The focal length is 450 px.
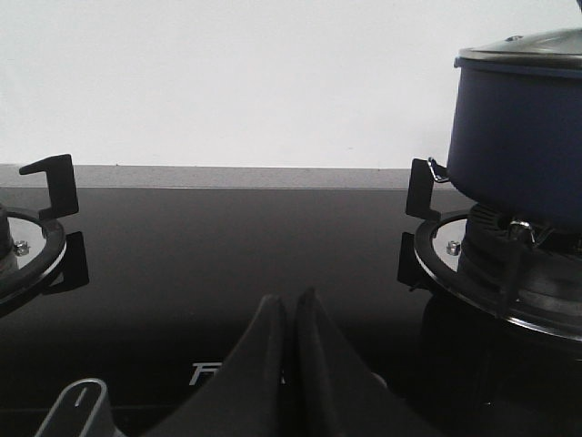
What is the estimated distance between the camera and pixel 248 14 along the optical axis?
501mm

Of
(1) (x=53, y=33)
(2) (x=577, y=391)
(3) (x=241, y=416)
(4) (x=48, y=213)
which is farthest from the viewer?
(1) (x=53, y=33)

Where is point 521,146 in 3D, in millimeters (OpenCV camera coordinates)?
(126, -30, 247)

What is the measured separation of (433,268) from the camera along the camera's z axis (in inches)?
12.35

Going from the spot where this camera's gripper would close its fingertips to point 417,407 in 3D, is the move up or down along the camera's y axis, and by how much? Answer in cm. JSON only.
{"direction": "down", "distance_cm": 6.5}

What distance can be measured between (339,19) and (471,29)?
0.505ft

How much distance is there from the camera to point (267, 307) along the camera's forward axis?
104 mm

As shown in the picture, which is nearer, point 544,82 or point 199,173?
point 544,82

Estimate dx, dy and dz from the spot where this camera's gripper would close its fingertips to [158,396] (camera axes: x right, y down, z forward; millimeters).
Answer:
(-63, 60, 99)

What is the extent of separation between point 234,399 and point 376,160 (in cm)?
52.2

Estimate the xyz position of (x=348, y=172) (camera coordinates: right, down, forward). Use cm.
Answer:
(7.1, -3.4, 55.3)

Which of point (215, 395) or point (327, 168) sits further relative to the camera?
point (327, 168)

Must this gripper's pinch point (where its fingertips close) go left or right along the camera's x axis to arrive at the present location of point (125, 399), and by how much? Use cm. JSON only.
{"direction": "left", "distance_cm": 7.8}

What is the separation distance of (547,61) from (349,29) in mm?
321

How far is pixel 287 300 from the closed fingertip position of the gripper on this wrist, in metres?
0.18

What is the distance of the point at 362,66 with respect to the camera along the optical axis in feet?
1.73

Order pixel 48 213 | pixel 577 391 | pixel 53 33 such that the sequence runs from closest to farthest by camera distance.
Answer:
pixel 577 391, pixel 48 213, pixel 53 33

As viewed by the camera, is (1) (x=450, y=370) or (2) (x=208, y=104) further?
(2) (x=208, y=104)

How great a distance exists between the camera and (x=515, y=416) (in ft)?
0.69

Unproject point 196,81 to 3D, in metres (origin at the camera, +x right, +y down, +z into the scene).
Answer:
(-0.110, -0.138, 0.523)

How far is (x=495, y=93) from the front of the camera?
255mm

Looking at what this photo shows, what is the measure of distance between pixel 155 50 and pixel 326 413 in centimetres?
51.0

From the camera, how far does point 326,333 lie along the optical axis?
0.09m

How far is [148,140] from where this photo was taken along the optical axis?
0.55 meters

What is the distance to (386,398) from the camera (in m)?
0.07

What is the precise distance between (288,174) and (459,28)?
0.847ft

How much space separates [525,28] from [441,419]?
0.48 m
